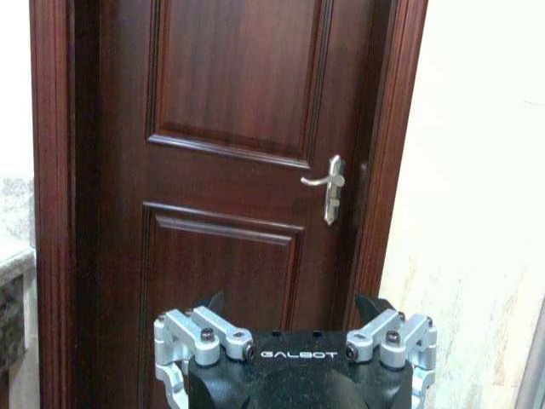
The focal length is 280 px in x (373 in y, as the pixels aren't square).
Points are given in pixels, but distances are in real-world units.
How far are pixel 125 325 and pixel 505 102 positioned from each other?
116.6cm

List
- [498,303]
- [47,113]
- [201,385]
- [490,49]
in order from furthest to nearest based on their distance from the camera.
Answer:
[498,303] → [490,49] → [47,113] → [201,385]

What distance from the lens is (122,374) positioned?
0.88 metres

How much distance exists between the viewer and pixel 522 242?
78.9 centimetres

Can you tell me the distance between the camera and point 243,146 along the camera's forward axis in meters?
0.78

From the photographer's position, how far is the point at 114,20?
27.72 inches

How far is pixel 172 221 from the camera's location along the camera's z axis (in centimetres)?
80.2

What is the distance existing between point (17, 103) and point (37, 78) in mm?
83

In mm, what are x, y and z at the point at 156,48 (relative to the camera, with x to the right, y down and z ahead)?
(-313, -311, 724)

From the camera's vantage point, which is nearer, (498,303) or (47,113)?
(47,113)

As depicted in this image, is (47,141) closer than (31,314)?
Yes

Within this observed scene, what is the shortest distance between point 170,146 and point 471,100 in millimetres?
803

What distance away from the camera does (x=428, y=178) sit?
747 mm

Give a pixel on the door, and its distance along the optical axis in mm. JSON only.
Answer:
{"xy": [230, 169], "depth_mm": 788}

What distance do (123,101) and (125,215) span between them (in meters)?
0.23

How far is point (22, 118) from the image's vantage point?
665 millimetres

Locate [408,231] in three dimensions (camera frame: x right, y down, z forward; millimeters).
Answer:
(361, 47, 765)

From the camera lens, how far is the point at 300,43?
0.74 meters
